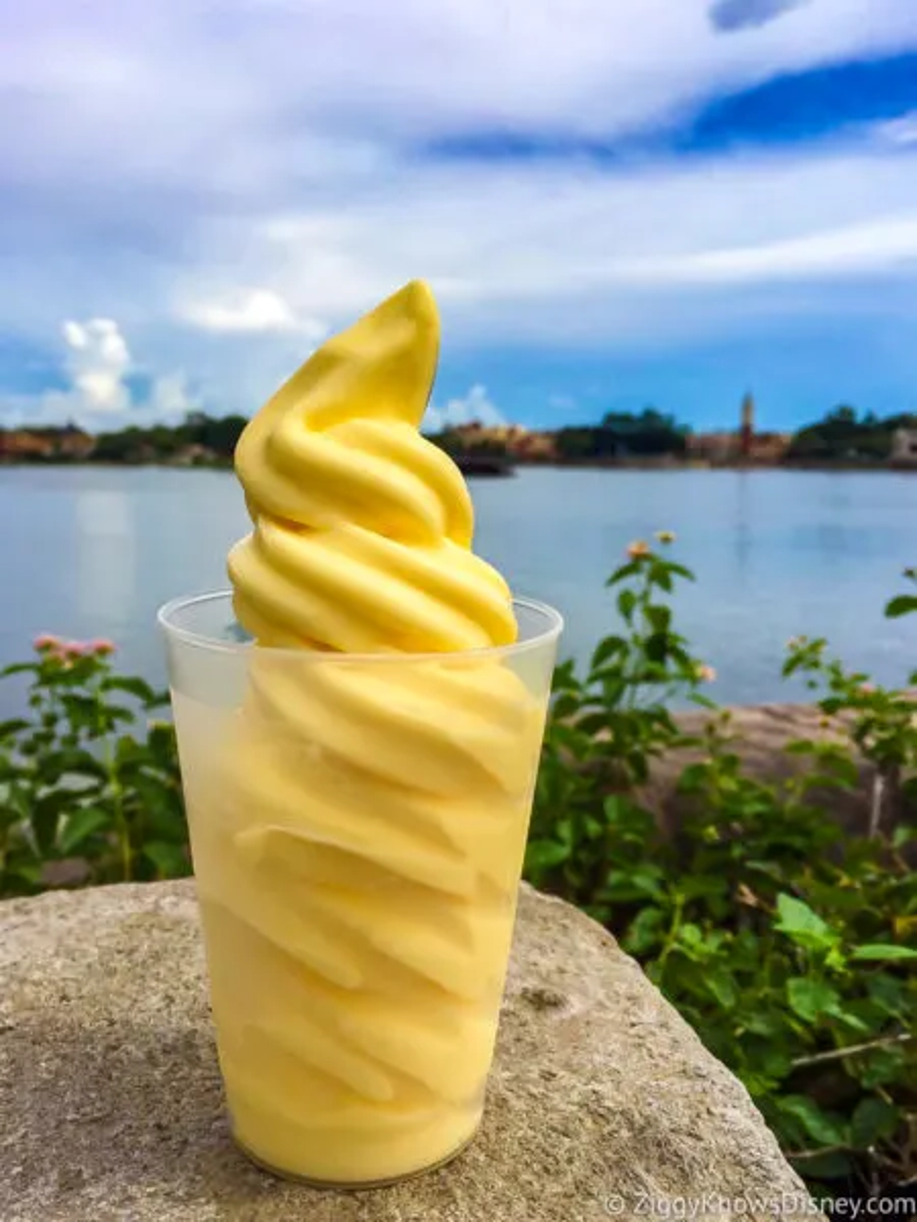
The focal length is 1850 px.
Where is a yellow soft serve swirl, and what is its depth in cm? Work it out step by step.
Position in the image: (363, 779)
Edges: (357, 1182), (369, 314)
Apparent size = sqrt((369 - 357)**2 + (1182 - 314)**2) = 868 px
Physical size ~ 18.2 cm
Depth = focal length * physical size / apparent size = 1850 * 18.2 / 868 = 38.8 cm
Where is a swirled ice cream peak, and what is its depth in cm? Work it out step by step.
Position in the image: (363, 506)
Edges: (351, 326), (371, 652)
Apparent size = sqrt((371 - 351)**2 + (652 - 326)**2) = 327 px
Physical size ~ 6.9 cm
Depth = focal length * physical size / apparent size = 1850 * 6.9 / 327 = 39.0 cm
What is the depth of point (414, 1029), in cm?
39.3
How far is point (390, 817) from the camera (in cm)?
37.6
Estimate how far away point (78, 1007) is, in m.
0.482
